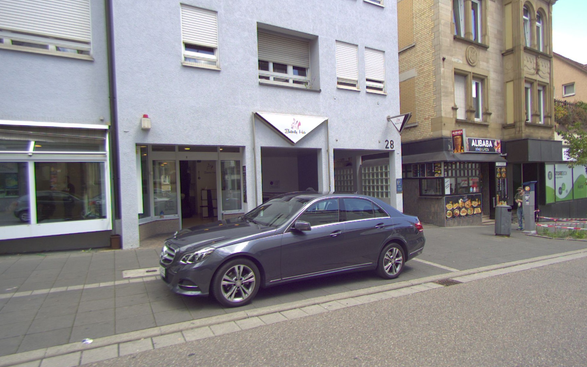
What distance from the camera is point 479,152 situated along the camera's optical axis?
538 inches

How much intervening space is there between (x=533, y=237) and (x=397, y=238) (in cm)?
769

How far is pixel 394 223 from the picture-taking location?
5.54 metres

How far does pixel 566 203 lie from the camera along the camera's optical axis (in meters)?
18.7

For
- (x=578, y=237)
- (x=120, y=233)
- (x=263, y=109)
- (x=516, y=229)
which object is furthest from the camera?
(x=516, y=229)

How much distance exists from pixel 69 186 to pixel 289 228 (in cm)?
942

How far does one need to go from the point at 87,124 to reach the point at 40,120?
0.86 m

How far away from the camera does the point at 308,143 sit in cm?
982

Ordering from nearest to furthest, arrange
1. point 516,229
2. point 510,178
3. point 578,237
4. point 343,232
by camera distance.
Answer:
point 343,232
point 578,237
point 516,229
point 510,178

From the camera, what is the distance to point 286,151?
1785 cm

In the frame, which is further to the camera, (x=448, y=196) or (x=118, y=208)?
(x=448, y=196)

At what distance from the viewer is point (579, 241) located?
9.78 metres

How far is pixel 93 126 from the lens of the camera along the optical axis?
7.46 metres

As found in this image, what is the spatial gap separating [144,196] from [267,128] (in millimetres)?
4065

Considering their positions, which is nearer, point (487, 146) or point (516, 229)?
point (516, 229)

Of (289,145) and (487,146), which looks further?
(487,146)

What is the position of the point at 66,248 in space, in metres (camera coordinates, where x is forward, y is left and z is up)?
(7.33, 5.13, -1.41)

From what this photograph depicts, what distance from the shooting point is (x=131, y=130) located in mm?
7496

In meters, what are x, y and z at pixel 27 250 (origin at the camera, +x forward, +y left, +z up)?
(7.02, 5.75, -1.38)

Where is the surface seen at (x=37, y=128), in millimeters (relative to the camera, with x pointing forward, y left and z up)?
(7048, 5549, 1149)

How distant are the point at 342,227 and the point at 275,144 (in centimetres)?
473

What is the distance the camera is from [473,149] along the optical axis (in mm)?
13790

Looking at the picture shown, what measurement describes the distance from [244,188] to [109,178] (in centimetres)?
326
